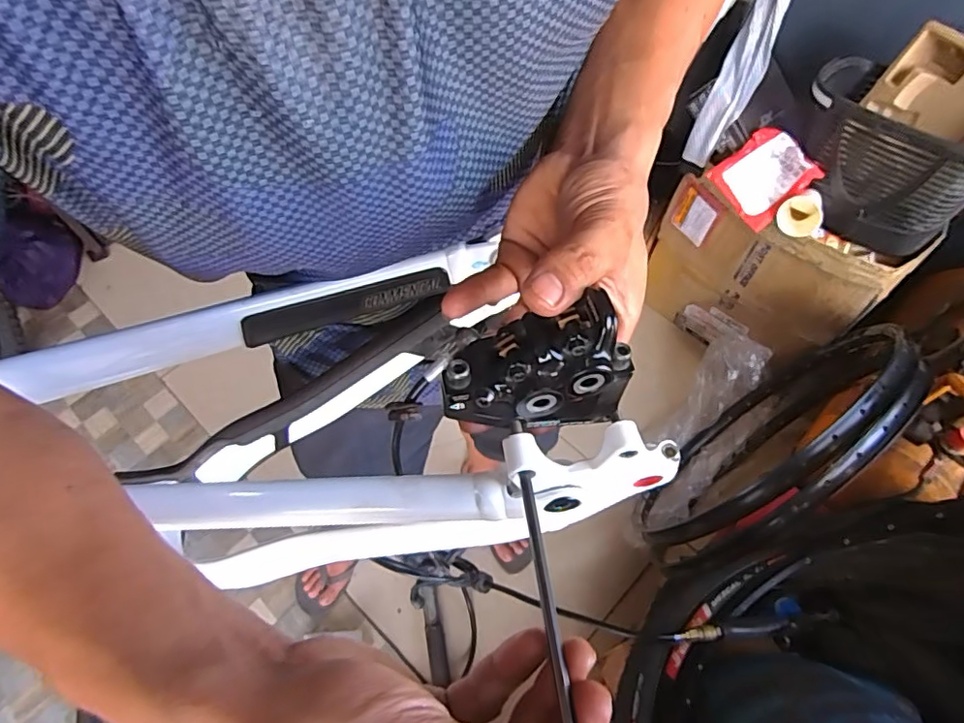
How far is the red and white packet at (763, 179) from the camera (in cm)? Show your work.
Opposite edges: (729, 205), (798, 145)
True size ≈ 16.7 cm
Apparent size = √((798 - 729)² + (205 - 145)²) = 91 px
Focal length ≈ 560 px
Distance = focal length × true size / apparent size = 560 × 16.7 / 91 = 102.8 cm
